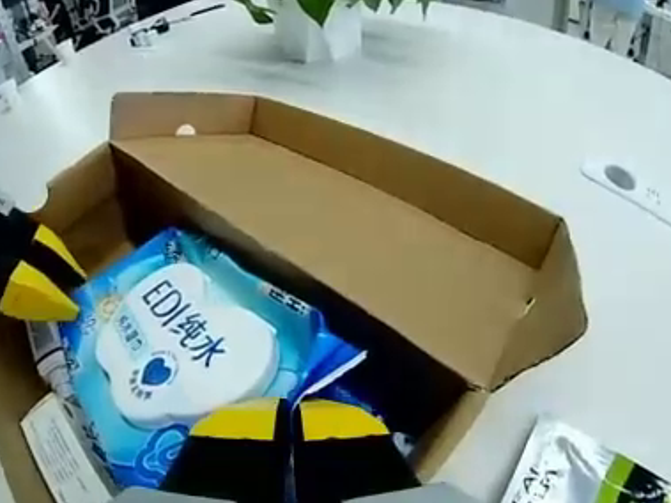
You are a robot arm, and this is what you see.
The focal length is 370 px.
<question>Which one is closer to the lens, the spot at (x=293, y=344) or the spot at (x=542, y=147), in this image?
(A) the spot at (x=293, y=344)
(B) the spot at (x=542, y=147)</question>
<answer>A</answer>
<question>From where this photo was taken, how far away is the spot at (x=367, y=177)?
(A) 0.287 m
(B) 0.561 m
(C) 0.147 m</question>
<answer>A</answer>
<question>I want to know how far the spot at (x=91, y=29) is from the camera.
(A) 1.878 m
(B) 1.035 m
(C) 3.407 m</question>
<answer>C</answer>
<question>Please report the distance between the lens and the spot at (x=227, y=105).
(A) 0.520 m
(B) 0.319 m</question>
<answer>B</answer>
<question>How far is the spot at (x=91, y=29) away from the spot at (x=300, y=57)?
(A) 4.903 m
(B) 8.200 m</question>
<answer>A</answer>
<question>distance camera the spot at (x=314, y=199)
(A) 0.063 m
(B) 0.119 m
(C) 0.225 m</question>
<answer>C</answer>
